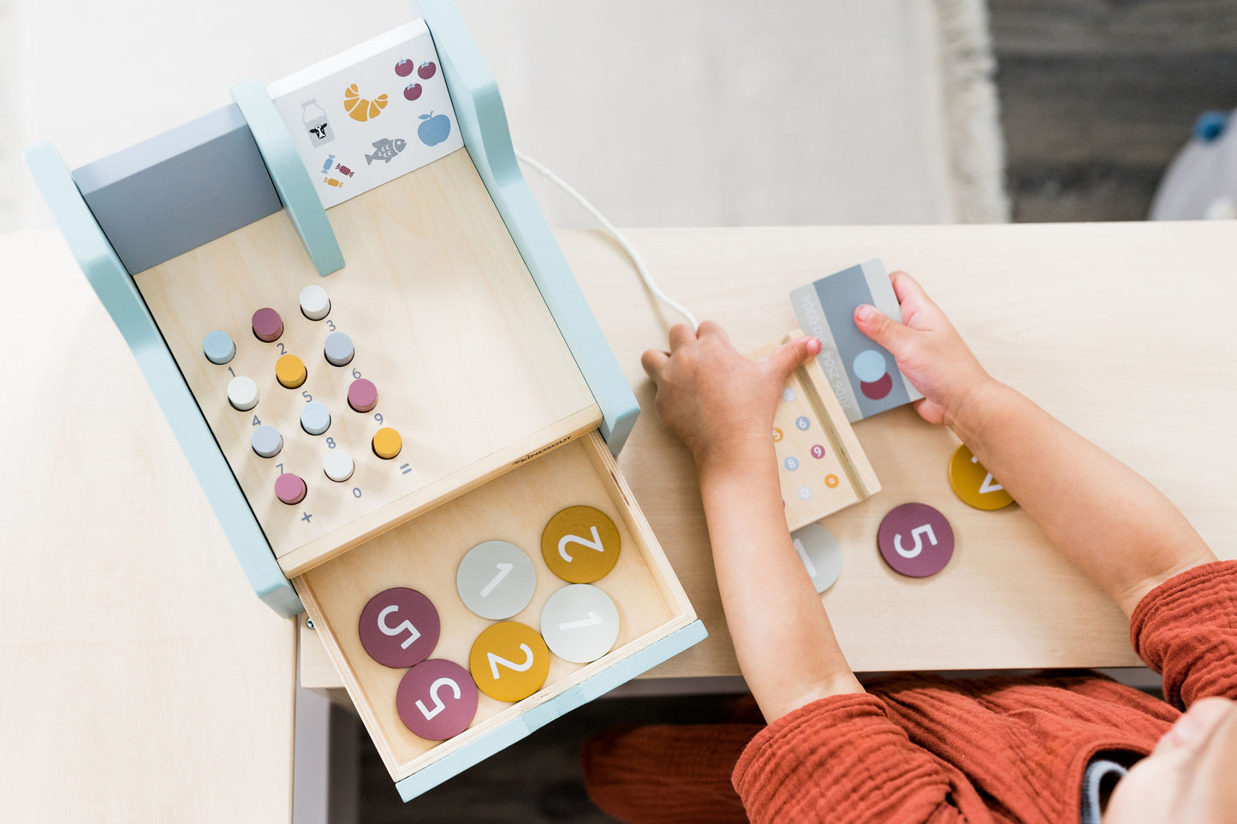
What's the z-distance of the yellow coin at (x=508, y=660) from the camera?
About 50.8 cm

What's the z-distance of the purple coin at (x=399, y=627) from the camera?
About 50.8 cm

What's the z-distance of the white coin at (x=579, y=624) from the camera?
About 51.3 cm

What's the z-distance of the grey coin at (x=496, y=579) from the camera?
About 51.7 cm

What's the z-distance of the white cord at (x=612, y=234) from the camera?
About 61.1 cm

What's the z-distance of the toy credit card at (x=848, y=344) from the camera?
About 61.0 cm

